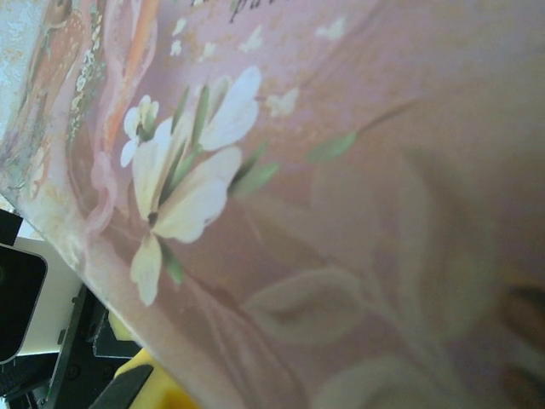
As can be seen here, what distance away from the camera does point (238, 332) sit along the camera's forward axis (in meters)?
0.064

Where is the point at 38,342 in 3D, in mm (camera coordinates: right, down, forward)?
(-103, 61, 143)

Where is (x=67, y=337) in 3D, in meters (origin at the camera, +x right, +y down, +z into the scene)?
(-0.090, 0.059, 0.143)

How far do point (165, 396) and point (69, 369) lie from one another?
116 mm

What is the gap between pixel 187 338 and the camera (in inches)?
2.69

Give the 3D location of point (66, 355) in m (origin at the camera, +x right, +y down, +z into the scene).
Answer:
(-0.088, 0.065, 0.139)

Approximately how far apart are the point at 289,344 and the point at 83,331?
125mm

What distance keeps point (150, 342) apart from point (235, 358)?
0.066 feet

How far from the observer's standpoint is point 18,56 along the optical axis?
0.503m

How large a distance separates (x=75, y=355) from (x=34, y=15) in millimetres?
574

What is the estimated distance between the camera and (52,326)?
0.146 meters

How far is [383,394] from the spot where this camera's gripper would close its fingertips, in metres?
0.043

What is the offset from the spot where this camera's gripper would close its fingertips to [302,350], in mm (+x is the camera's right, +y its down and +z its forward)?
(4, -9, -35)

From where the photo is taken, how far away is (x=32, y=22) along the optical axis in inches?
19.74

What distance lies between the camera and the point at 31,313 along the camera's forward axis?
0.443ft

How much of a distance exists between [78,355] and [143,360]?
10.0cm

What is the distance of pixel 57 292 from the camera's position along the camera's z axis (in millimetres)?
146

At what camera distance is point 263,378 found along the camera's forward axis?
0.059m

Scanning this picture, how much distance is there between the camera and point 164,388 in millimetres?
56
